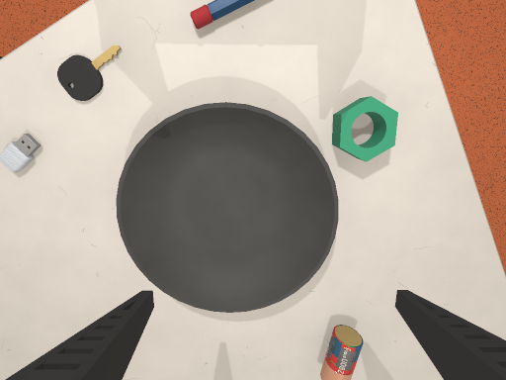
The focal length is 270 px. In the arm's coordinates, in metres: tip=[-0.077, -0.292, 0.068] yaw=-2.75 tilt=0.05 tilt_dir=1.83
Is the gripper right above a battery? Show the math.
Battery: at (342, 353)
Where the gripper would land: (263, 206)
Gap right in the picture ≈ 0.069 m
Gap up in the picture ≈ -0.125 m
Picture right, in the arm's axes = (cos(yaw), sin(yaw)) = (cos(-2.75), sin(-2.75)) = (-0.924, -0.382)
Picture up, in the arm's axes = (-sin(yaw), cos(yaw)) = (0.382, -0.924)
Move = gap right × picture right + gap up × picture up = 0.069 × (-0.924, -0.382) + (-0.125) × (0.382, -0.924) = (-0.112, 0.089) m
Goal = tip + move = (-0.077, -0.292) + (-0.112, 0.089) = (-0.189, -0.203) m
Length of the move = √((-0.112)² + 0.089²) = 0.143 m
Lined up (within 0.02 m)? 0.143 ≥ 0.02, so no
